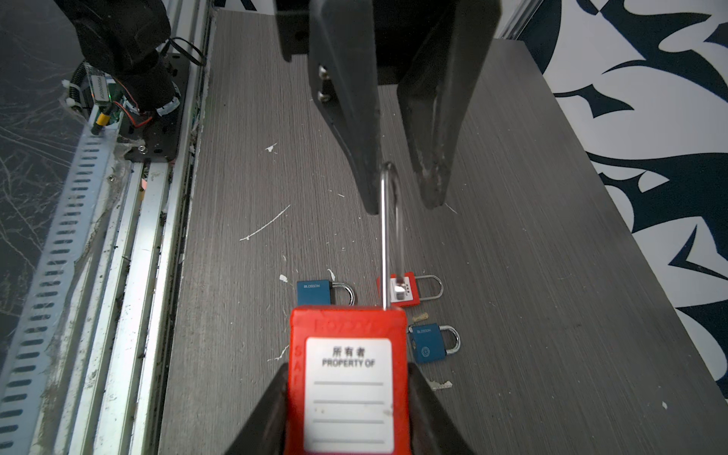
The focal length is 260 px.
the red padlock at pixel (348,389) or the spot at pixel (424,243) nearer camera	The red padlock at pixel (348,389)
